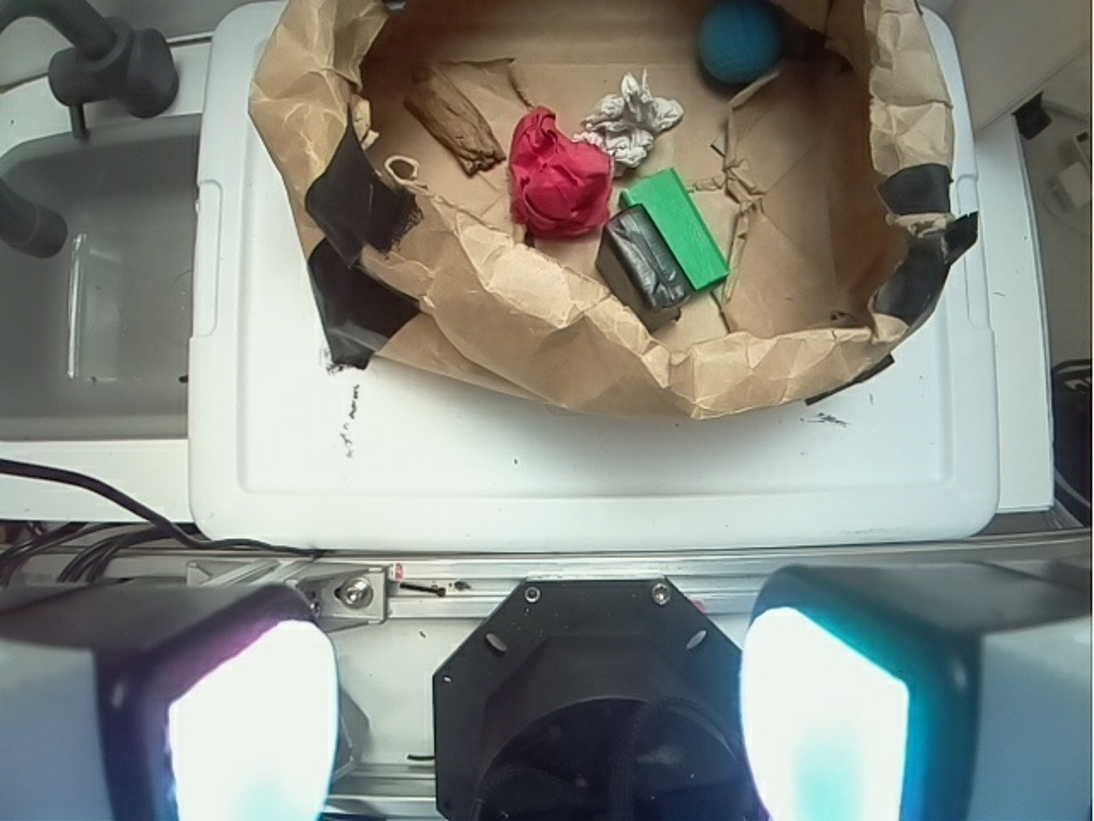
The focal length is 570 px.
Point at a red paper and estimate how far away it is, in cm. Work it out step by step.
Position in the image: (559, 175)
Endpoints: (560, 134), (560, 236)
Size in the image = 236 − 134 = 102 px
True size ≈ 4.4 cm
Depth = focal length × true size ÷ size in the image = 570 × 4.4 ÷ 102 = 24.6 cm
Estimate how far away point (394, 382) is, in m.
0.276
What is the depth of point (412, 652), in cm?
27.1
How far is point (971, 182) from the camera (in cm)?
27.5
